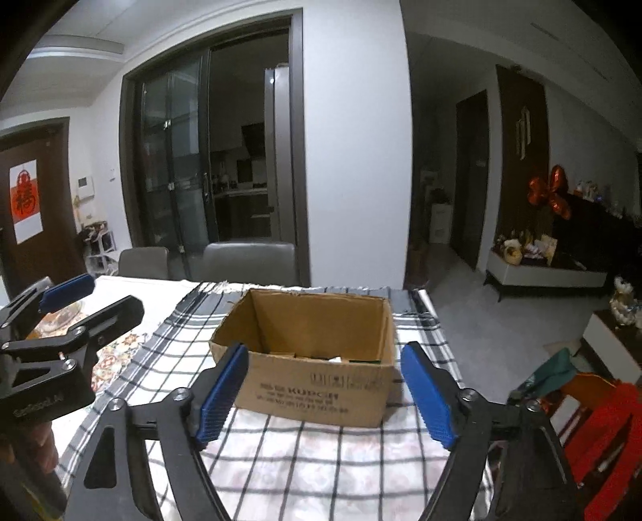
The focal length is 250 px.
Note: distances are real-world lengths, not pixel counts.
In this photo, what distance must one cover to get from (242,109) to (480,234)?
3615mm

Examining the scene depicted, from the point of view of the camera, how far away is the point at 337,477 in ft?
0.806

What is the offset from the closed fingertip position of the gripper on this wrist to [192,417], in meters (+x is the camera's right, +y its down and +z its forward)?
(-0.048, 0.014, -0.061)

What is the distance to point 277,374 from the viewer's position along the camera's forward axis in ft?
0.917

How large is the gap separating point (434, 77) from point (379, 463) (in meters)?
3.619

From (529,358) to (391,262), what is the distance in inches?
49.13

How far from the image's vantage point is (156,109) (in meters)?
1.244

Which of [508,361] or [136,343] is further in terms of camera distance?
[508,361]

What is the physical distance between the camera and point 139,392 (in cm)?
34.3

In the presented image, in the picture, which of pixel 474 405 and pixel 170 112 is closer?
pixel 474 405

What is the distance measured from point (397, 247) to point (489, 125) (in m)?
1.899

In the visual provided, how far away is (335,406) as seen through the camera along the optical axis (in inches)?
11.59

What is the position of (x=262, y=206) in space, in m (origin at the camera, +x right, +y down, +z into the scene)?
(-0.890, -0.992, 3.361)

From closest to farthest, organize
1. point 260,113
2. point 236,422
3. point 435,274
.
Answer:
point 236,422, point 435,274, point 260,113

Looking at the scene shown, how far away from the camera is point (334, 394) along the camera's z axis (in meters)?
0.282

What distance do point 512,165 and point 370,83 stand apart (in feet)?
5.375

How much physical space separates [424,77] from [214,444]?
3.704m

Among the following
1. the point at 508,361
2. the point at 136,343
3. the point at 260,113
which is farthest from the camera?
the point at 260,113

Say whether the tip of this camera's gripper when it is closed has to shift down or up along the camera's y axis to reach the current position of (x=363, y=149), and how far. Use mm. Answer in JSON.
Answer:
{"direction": "up", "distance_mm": 725}

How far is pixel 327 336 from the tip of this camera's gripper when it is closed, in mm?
303

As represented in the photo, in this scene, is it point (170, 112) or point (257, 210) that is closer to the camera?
point (170, 112)

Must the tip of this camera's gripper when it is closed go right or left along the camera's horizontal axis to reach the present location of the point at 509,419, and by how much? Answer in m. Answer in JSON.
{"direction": "right", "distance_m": 0.070}

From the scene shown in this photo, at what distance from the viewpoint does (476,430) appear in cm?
6.0

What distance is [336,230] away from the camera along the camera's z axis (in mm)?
1440

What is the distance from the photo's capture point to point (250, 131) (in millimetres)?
3105

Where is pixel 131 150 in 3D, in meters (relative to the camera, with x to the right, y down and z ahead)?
(-1.602, -1.044, 1.372)

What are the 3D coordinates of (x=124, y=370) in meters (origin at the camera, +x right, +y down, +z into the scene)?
(-0.450, 0.211, 0.389)
